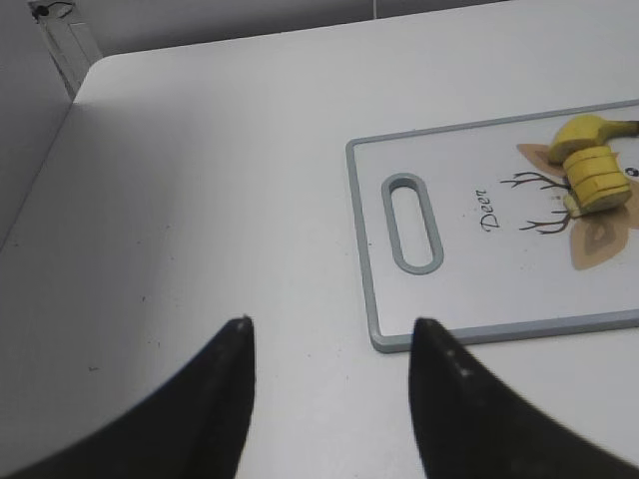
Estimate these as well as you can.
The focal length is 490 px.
**Question:** Distance and direction, both horizontal and vertical, from the gripper's aim to the banana at column 586, row 130 in cm? Use signs: + is right and up.
**Answer:** (+21.9, +0.1)

**Question:** What advance is still needed to bring the fingertips level with the banana at column 586, row 130 in cm?
**Answer:** 32.0

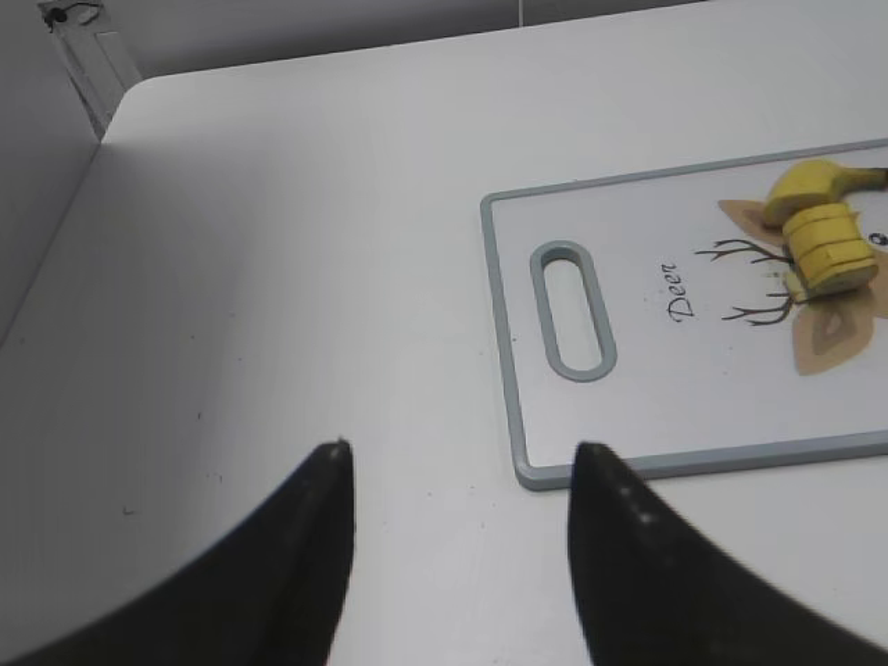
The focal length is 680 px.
**Question:** Distance and direction, both horizontal and vertical, from the gripper's aim to the banana at column 812, row 181 in cm? Positive means right and up.
**Answer:** (+21.8, +0.1)

**Question:** What advance is still needed to bring the fingertips level with the board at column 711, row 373 in cm?
**Answer:** 24.0

